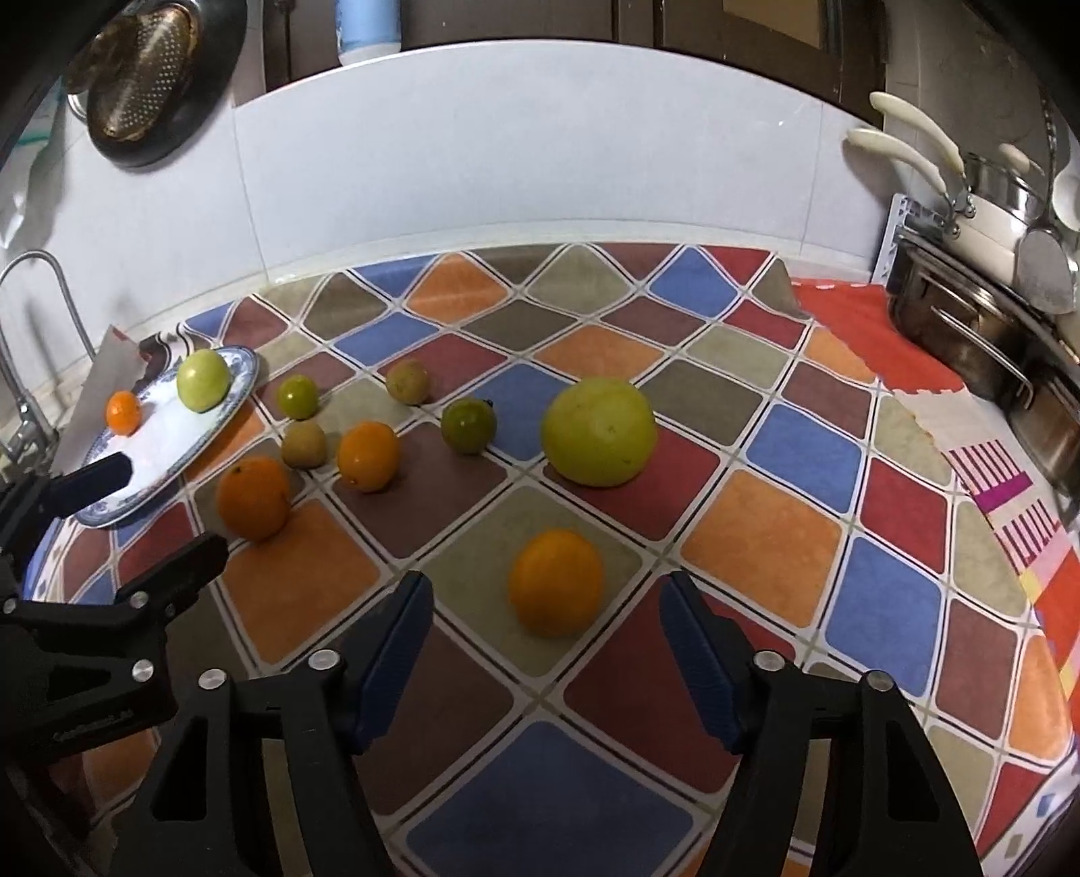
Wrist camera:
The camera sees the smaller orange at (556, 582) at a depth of 13.2 cm.
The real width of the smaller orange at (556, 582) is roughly 3.6 cm.
